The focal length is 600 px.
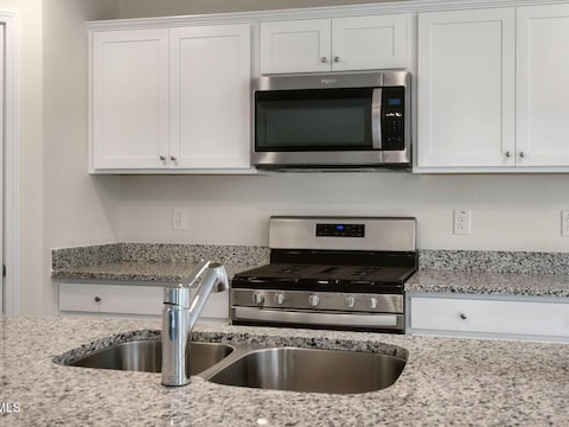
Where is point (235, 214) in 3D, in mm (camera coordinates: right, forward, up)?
(-280, 3434, -3)

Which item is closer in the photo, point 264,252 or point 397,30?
point 397,30

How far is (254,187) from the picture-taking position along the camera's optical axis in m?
3.41

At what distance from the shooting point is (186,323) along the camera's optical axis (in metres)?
1.15

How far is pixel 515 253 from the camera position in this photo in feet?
9.77

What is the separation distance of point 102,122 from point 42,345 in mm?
2032

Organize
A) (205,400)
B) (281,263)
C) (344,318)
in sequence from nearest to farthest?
1. (205,400)
2. (344,318)
3. (281,263)

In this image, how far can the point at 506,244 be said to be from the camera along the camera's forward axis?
9.88 feet

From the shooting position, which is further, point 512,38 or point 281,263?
point 281,263

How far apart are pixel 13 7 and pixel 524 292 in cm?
269

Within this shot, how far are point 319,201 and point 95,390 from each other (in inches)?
90.4

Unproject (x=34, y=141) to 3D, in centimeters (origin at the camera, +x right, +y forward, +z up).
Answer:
(-121, 297, 35)

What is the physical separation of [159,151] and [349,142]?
1026 mm

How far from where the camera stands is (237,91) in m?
3.04

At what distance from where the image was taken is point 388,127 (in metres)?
2.77

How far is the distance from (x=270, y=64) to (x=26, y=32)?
3.90ft

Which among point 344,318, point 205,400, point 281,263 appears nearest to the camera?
point 205,400

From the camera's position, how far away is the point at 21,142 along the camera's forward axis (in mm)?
2955

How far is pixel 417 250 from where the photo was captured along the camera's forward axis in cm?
312

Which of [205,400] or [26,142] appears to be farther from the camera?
[26,142]

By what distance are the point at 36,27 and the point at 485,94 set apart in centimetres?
217

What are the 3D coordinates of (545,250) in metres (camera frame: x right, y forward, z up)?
(1.31, 2.96, -0.19)

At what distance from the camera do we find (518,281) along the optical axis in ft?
8.61
